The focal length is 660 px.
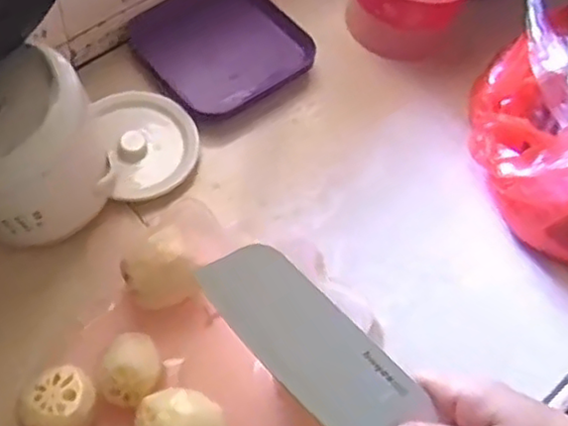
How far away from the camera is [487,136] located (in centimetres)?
58.3

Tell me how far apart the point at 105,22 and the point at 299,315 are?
36.8 cm

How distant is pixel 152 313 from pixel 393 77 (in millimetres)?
340

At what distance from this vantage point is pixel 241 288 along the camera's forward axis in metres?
0.40

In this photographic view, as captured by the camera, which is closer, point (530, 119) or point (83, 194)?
point (83, 194)

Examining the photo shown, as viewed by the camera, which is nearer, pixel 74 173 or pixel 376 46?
pixel 74 173

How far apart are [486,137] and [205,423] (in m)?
0.34

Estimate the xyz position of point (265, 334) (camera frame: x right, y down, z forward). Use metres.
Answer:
(-0.013, 0.073, 0.401)

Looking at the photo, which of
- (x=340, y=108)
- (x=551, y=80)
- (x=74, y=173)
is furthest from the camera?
(x=340, y=108)

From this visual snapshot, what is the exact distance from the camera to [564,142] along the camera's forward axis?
0.55m

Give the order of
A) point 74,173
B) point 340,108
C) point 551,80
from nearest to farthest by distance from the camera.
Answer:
point 74,173, point 551,80, point 340,108

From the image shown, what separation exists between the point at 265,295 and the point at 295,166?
221 millimetres

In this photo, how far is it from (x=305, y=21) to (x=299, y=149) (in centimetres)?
17.3

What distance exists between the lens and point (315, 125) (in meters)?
0.62

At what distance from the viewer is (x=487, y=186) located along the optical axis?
0.58 metres

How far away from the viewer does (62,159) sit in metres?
0.45

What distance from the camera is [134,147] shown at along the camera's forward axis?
1.853 ft

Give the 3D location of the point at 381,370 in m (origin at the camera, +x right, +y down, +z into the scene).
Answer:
(0.054, 0.090, 0.394)

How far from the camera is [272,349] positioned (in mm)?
402

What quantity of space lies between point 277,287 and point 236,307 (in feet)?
0.09

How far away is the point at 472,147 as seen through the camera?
0.58 meters

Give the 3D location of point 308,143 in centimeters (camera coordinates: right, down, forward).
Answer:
(2.1, -6.5, 60.9)

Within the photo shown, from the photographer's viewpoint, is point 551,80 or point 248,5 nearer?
point 551,80
